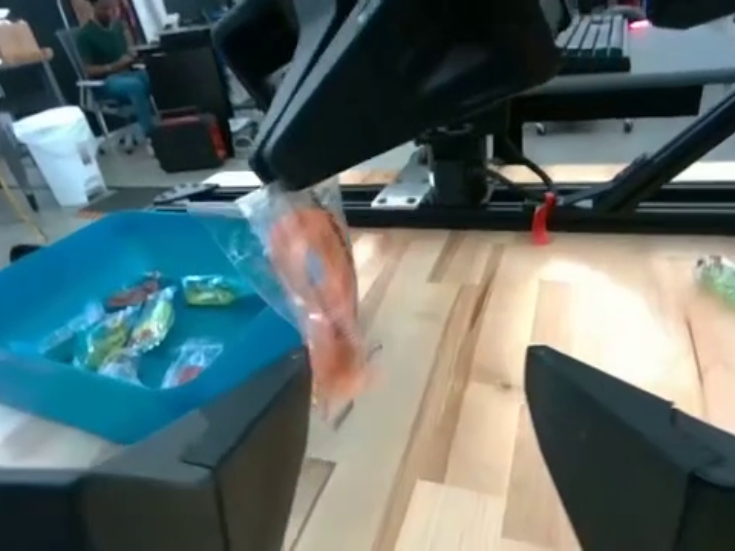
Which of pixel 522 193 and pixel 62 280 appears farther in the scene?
pixel 522 193

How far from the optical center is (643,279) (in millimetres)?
364

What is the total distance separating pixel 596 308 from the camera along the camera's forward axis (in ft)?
1.120

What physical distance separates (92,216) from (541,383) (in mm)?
3802

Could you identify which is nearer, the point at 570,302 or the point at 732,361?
the point at 732,361

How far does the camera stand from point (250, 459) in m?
0.069

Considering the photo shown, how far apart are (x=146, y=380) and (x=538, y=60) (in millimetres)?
315

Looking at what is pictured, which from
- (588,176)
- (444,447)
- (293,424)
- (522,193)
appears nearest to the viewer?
(293,424)

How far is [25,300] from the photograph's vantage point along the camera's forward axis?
1.296 feet

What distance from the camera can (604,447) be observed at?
0.075m

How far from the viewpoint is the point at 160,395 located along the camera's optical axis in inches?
9.21

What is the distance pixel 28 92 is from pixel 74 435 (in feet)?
14.559

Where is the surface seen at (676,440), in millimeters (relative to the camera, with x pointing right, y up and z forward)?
(41, -22, 64)

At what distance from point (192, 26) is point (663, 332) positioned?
14.226 feet

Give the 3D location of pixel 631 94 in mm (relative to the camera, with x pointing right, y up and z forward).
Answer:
(377, 259, 699)

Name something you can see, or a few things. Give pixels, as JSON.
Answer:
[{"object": "red-orange wrapped candy", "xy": [313, 291]}]

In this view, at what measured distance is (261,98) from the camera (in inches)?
7.99

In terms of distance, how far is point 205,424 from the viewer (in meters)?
0.070
